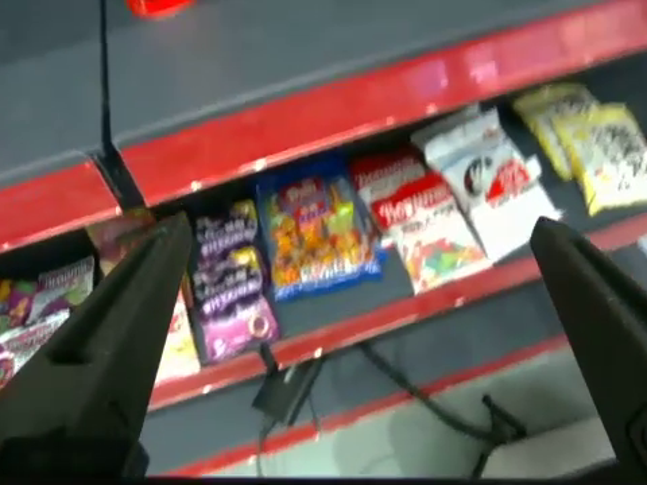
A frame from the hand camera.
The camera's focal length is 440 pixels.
From the lens, point <126, 86> is about 32.0 centimeters away.
Of point <329, 26> and point <289, 462>, the camera is closer to point <329, 26>.
The Euclidean distance from point <289, 462> to point <329, 26> measures 91.7 centimeters.
The depth of point <396, 61> is 29.2 centimeters.
Relative to the camera, point <303, 228> sits at a depth of 66.9 centimeters.
Point <45, 152> is at a depth of 29.3 centimeters.
The real-world distance between point <126, 86> and point <45, 152> is approximately 7.3 centimeters.
